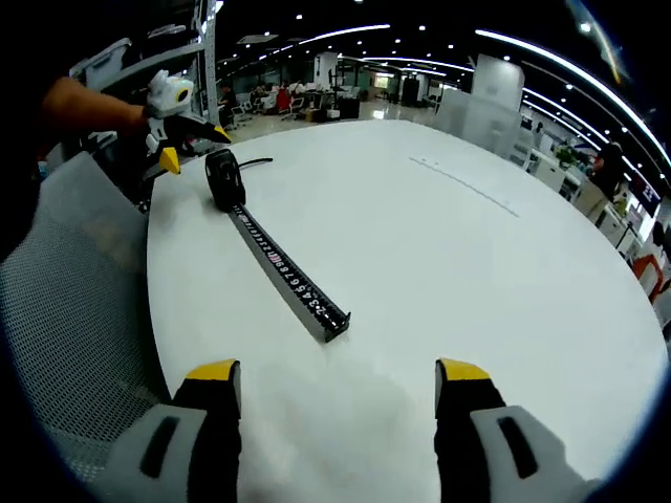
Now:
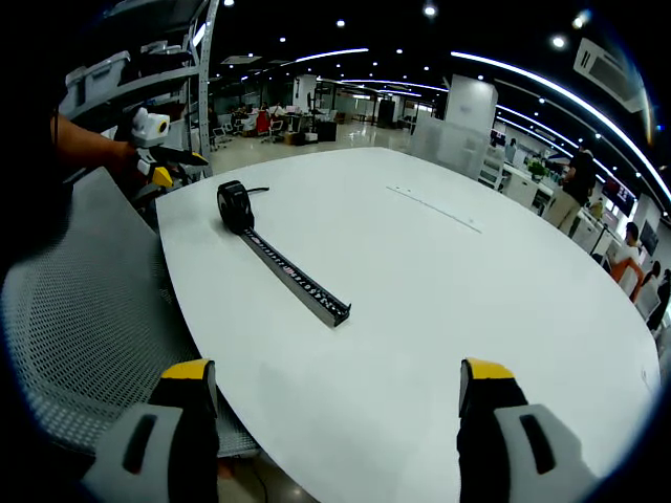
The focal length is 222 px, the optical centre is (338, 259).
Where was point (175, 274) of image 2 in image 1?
[153, 260]
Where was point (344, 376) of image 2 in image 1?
[331, 415]
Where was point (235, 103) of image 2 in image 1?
[255, 82]
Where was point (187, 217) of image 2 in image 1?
[178, 194]
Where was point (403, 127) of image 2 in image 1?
[427, 106]
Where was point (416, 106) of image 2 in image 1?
[441, 85]
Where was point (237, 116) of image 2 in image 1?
[257, 95]
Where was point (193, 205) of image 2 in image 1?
[186, 181]
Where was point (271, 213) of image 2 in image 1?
[270, 188]
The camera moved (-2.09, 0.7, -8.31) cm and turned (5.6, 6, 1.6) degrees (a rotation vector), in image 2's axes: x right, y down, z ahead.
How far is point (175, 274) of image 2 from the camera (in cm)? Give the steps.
Same point in image 1: (153, 260)
Lens distortion: too large to triangulate
Estimated depth ≈ 28.3 cm
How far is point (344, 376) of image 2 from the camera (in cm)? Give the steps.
Same point in image 1: (331, 415)
Lens distortion: too large to triangulate
Estimated depth ≈ 20.3 cm
